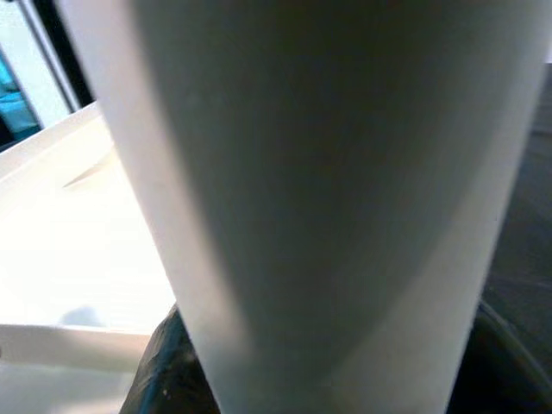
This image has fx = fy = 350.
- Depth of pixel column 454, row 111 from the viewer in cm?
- Approx. 4.3 centimeters
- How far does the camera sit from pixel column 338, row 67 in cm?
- Approx. 3.9 centimeters
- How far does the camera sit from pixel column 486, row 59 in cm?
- Approx. 4.3 centimeters
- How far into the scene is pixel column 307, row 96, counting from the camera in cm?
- Approx. 4.0 centimeters
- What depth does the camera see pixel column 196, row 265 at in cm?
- Approx. 5.5 centimeters
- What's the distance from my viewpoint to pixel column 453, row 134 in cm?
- Approx. 4.5 centimeters
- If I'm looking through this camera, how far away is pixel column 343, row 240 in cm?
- Approx. 4.7 centimeters
